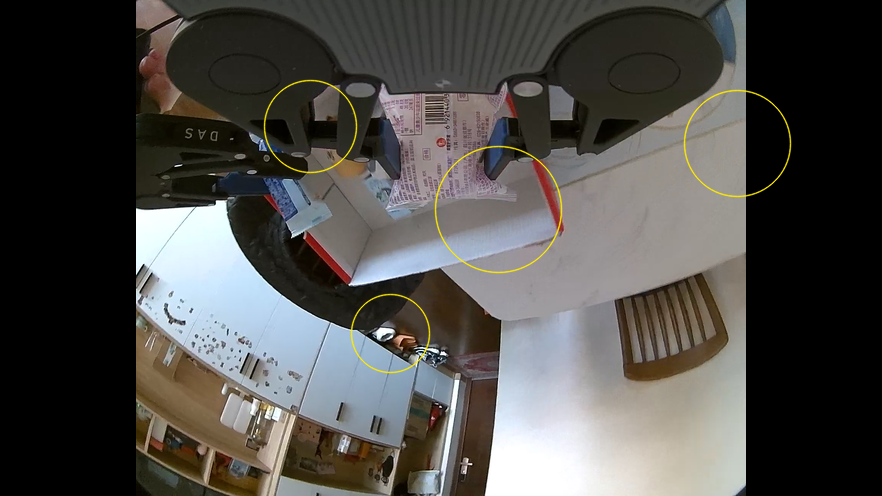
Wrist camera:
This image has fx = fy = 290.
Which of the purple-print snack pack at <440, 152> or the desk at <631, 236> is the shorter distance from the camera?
The purple-print snack pack, it seems.
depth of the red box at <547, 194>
Depth: 9.2 inches.
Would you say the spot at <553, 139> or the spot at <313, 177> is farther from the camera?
The spot at <313, 177> is further.
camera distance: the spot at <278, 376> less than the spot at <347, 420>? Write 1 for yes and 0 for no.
1
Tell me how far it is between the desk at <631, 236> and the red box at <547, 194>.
9.7 inches
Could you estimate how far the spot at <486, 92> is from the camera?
2.4 inches from the camera.
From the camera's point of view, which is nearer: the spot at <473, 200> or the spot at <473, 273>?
Closer: the spot at <473, 200>
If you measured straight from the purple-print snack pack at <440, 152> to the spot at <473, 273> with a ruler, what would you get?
My estimate is 14.5 inches.
